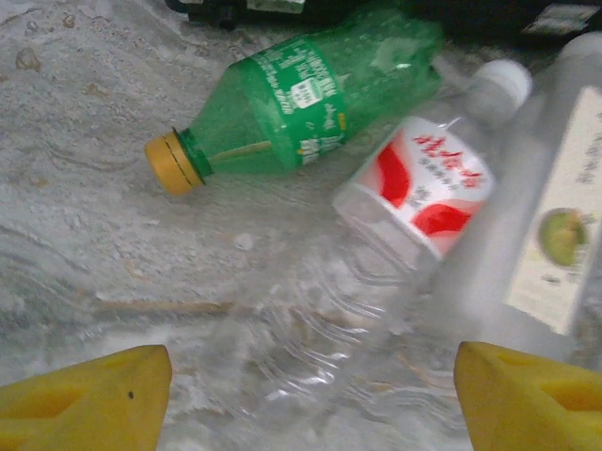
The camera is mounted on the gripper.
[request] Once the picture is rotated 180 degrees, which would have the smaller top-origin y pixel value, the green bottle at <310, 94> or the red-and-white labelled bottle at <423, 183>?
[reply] the red-and-white labelled bottle
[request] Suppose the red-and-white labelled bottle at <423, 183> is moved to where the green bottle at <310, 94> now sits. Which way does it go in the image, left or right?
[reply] left
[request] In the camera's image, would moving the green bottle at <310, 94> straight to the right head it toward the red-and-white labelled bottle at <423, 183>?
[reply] yes
